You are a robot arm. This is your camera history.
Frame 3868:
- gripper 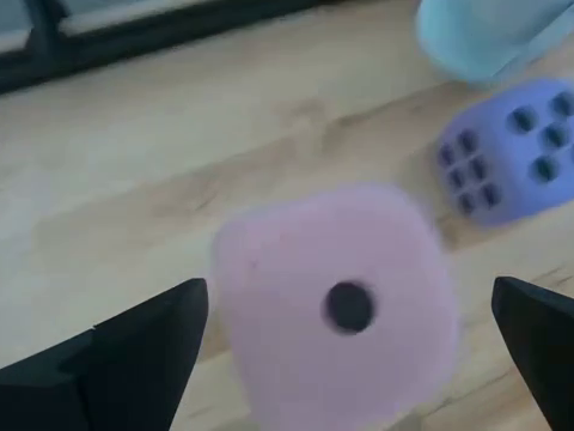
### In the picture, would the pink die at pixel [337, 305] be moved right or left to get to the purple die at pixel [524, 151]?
right

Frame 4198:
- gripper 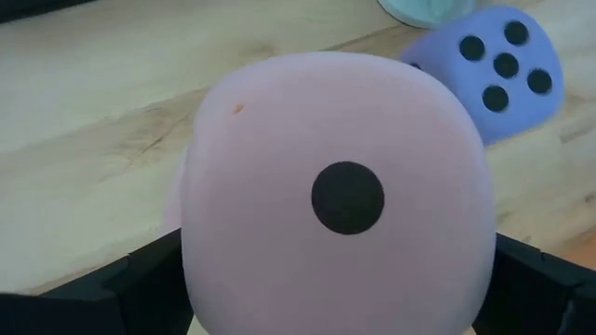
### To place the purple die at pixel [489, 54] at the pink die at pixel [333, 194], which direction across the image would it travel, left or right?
left

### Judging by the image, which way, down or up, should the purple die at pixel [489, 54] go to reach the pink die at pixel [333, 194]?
down

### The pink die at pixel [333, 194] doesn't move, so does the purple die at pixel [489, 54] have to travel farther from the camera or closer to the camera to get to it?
closer

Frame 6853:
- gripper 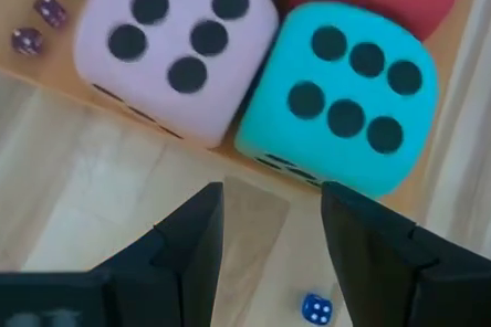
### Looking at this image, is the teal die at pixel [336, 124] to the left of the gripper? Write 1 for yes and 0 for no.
0

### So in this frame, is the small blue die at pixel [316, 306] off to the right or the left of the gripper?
right

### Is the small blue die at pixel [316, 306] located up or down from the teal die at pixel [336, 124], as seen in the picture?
down

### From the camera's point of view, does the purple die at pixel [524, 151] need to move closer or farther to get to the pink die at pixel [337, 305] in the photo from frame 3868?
closer

